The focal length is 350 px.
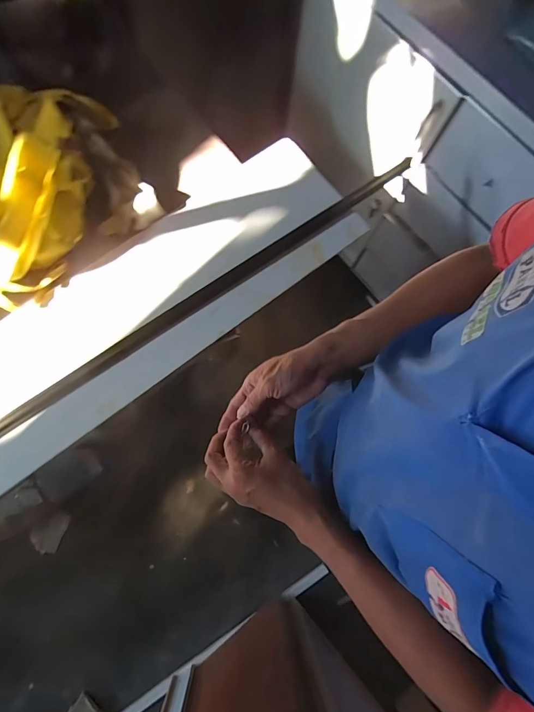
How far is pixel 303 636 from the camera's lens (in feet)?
3.498

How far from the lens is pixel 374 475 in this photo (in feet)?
1.112

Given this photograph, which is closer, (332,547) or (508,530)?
(508,530)

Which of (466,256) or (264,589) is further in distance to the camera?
(264,589)

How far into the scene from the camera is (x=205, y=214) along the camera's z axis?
67.3 cm

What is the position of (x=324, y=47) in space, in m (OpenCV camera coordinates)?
(0.129, -0.733, 0.901)

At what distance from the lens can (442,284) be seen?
44.3 cm

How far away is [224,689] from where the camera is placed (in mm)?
840

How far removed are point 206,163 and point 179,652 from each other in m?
1.536

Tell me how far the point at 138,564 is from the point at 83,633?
330 mm

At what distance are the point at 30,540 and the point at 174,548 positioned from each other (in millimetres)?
515

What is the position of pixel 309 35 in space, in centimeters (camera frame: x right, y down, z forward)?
(9.2, -74.6, 88.2)

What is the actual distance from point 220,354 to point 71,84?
705 millimetres

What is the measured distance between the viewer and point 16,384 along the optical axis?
566mm

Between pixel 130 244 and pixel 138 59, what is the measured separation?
0.347m

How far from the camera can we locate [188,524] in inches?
49.78

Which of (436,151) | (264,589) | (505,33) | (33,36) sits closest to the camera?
(33,36)

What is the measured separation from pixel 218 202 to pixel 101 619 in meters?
1.494

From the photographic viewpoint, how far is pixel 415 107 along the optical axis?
32.95 inches

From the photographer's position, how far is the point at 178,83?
108.3 cm

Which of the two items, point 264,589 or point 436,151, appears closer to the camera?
point 436,151

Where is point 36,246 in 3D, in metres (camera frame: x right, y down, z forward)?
(-0.393, -0.182, 0.578)

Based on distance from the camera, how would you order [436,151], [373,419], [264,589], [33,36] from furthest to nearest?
[264,589] → [436,151] → [33,36] → [373,419]
